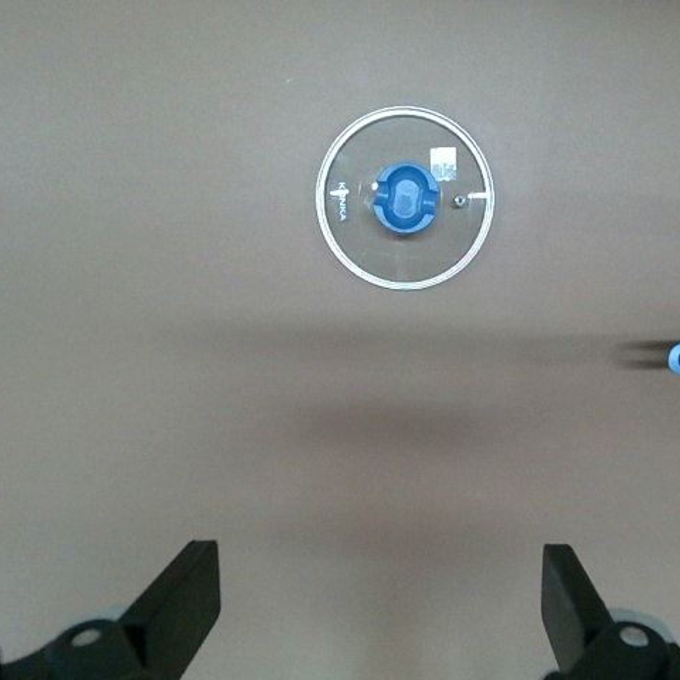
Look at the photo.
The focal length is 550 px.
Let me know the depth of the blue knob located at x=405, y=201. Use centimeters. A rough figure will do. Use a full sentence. The blue knob located at x=405, y=201 is at a depth of 49 cm.
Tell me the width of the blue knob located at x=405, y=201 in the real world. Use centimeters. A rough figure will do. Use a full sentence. A grasp on the blue knob located at x=405, y=201 requires a jaw opening of about 5 cm.
